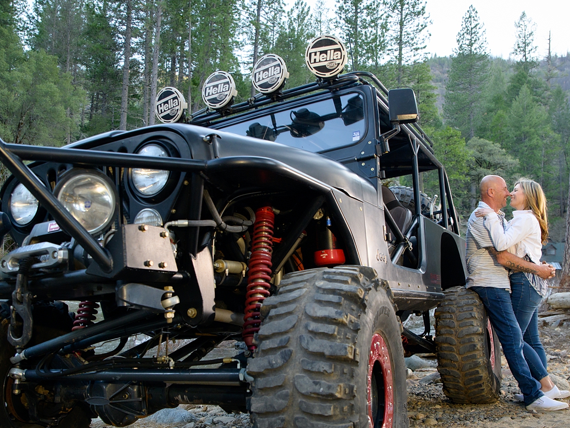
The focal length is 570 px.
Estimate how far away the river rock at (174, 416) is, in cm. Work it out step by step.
Edge pixels: (145, 419), (197, 419)
Physical size ≈ 42.8 cm
Size in the image = 197 - 145 = 52 px
Distance = focal length * physical size / size in the image = 570 * 42.8 / 52 = 469.2 cm
